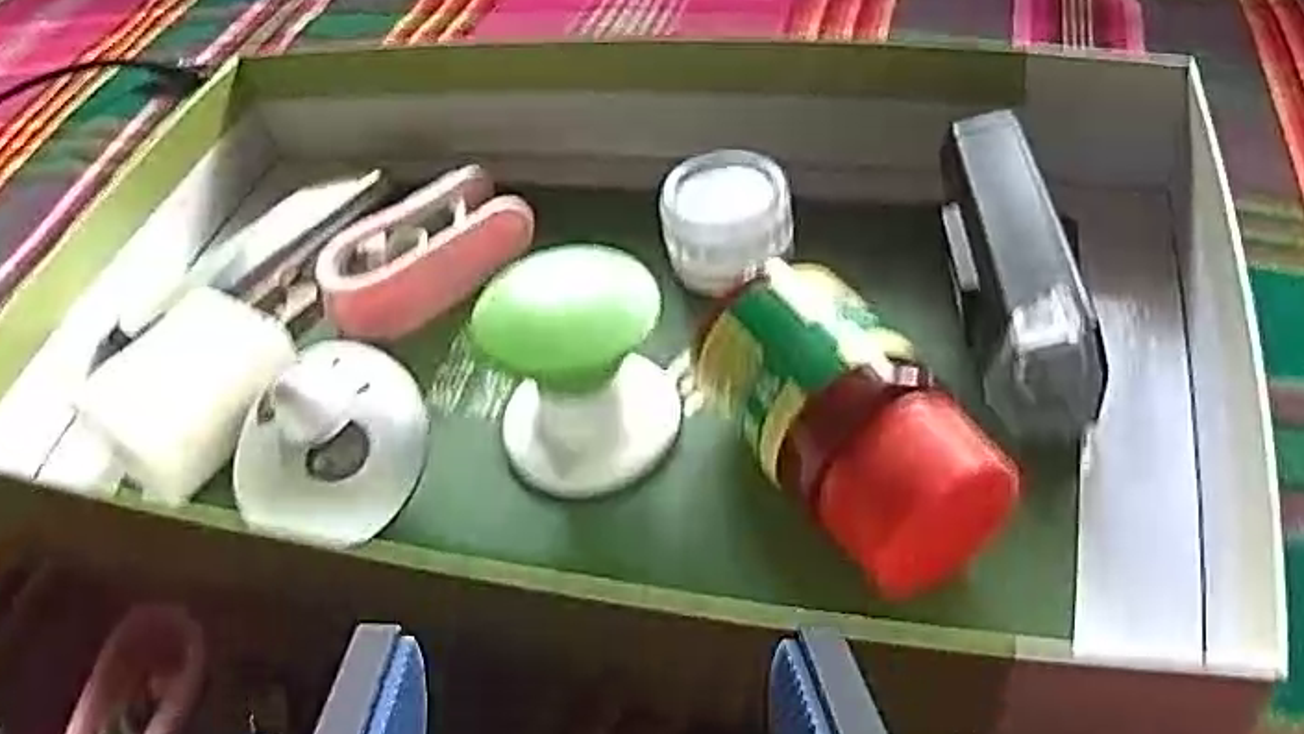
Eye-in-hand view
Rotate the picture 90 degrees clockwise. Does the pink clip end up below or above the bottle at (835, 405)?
above

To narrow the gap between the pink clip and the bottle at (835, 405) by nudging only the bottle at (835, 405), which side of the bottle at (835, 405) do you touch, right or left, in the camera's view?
right

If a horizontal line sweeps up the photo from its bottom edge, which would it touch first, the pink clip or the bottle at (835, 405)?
the bottle

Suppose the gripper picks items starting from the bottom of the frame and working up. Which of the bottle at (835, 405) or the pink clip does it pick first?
the bottle

